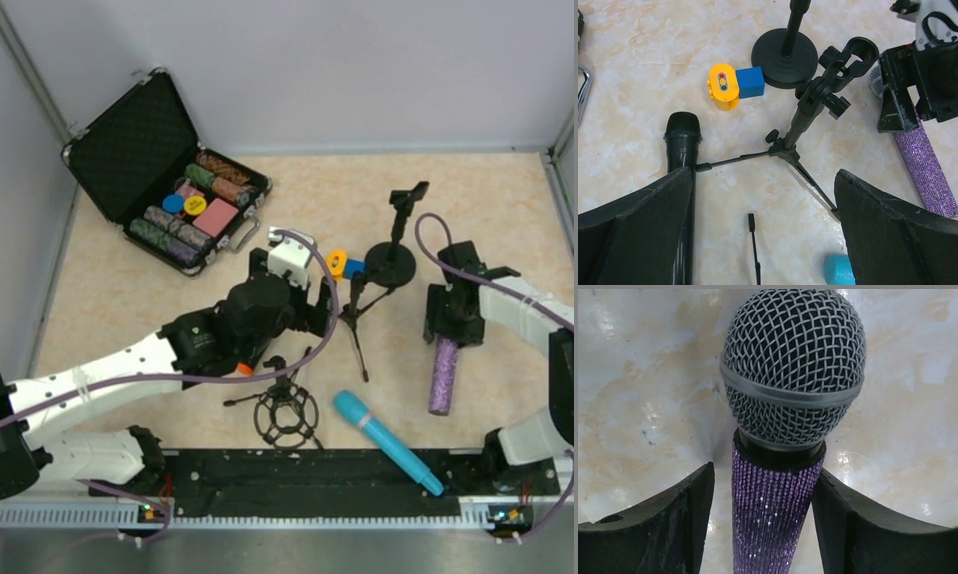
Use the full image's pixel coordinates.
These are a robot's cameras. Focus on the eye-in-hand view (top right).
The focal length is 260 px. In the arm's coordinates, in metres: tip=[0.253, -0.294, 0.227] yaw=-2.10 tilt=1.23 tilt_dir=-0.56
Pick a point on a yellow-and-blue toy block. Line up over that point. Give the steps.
Yellow-and-blue toy block: at (733, 86)
Where the gripper would land: (747, 212)
Error right in the picture ~ -0.026 m
Error up in the picture ~ 0.170 m
Picture right, in the arm's axes = (cos(yaw), sin(yaw)) = (cos(-2.10), sin(-2.10)) = (-0.505, -0.863)
Picture up, in the arm's axes = (-sin(yaw), cos(yaw)) = (0.863, -0.505)
Move = error right * picture right + error up * picture up = -0.026 * (-0.505, -0.863) + 0.170 * (0.863, -0.505) = (0.160, -0.063) m
Target = tip + move = (0.253, -0.294) + (0.160, -0.063) = (0.413, -0.357) m
Distance to move = sqrt(0.160**2 + (-0.063)**2) = 0.172 m
Lined up before moving (within 0.02 m)? 0.172 >= 0.02, so no
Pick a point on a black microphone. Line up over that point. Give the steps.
Black microphone: at (683, 143)
Where the gripper would land: (747, 212)
Error right in the picture ~ -0.085 m
Error up in the picture ~ 0.079 m
Picture right, in the arm's axes = (cos(yaw), sin(yaw)) = (cos(-2.10), sin(-2.10)) = (-0.505, -0.863)
Picture up, in the arm's axes = (-sin(yaw), cos(yaw)) = (0.863, -0.505)
Move = error right * picture right + error up * picture up = -0.085 * (-0.505, -0.863) + 0.079 * (0.863, -0.505) = (0.111, 0.033) m
Target = tip + move = (0.253, -0.294) + (0.111, 0.033) = (0.364, -0.261) m
Distance to move = sqrt(0.111**2 + 0.033**2) = 0.116 m
Lined up before moving (within 0.02 m)? 0.116 >= 0.02, so no
